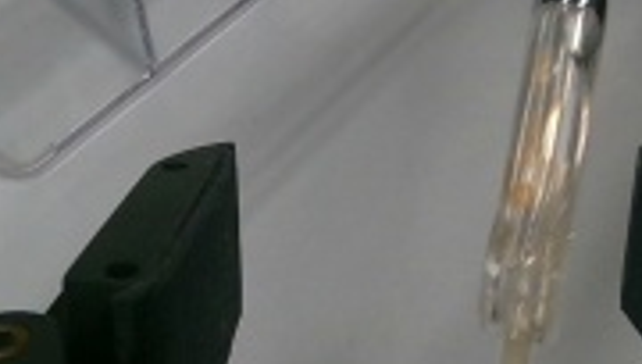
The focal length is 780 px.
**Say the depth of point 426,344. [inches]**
The depth is 6.8 in.

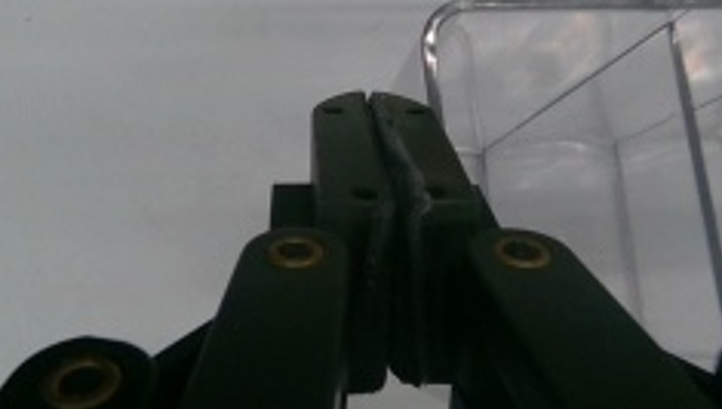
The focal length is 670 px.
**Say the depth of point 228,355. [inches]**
The depth is 2.4 in.

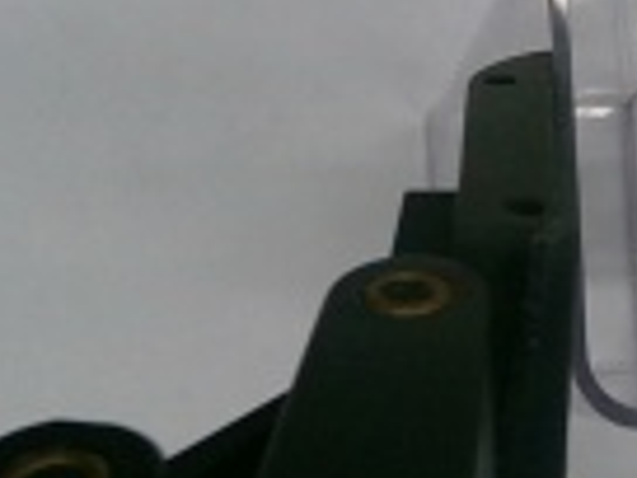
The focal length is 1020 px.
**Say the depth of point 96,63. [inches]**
The depth is 8.1 in.

